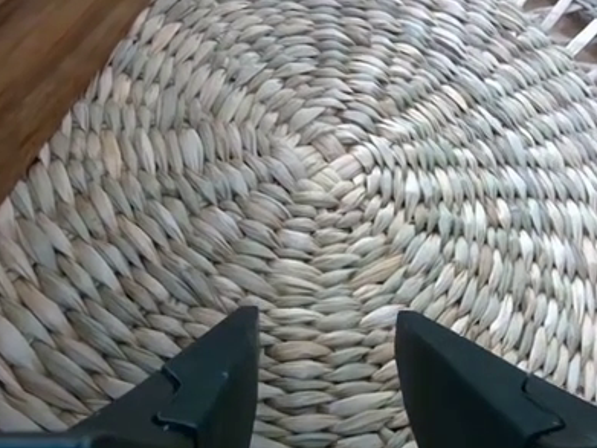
Q1. please estimate depth for the spot at pixel (x=177, y=159)
In cm, please.
A1. 13 cm

Q2. What's the depth to the spot at pixel (x=338, y=158)? In cm, please.
A2. 15 cm

Q3. Let me know the depth of the spot at pixel (x=354, y=84). In cm, please.
A3. 16 cm

Q4. Which is the more faraway one, the spot at pixel (x=234, y=435) or the spot at pixel (x=501, y=162)?
A4. The spot at pixel (x=501, y=162)

Q5. Estimate the real-world distance between the spot at pixel (x=234, y=435) and the spot at pixel (x=354, y=84). In cm, please.
A5. 12 cm

